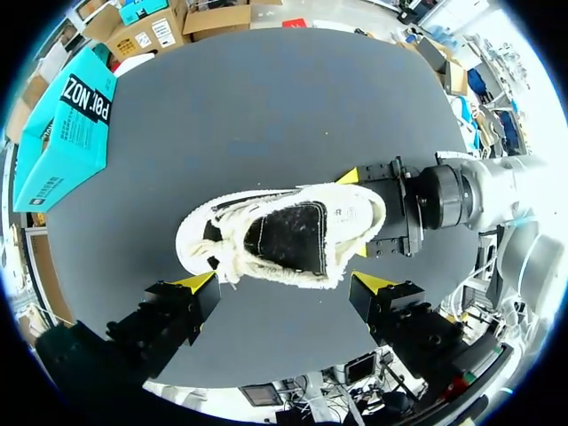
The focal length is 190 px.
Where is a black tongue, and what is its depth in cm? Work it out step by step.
Position in the image: (288, 235)
Opposite edges: (285, 208), (285, 268)
Apparent size = 268 − 208 = 60 px
Real size ≈ 5.1 cm
Depth = focal length × real size ÷ apparent size = 190 × 5.1 ÷ 60 = 16.1 cm
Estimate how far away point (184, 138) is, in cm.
23.1
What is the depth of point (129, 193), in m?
0.217
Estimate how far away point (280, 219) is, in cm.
15.4
